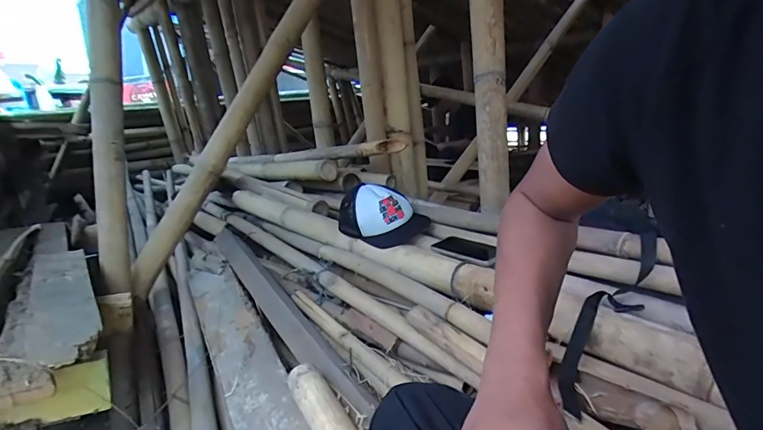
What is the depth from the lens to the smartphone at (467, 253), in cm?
93.3
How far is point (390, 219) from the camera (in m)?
1.073
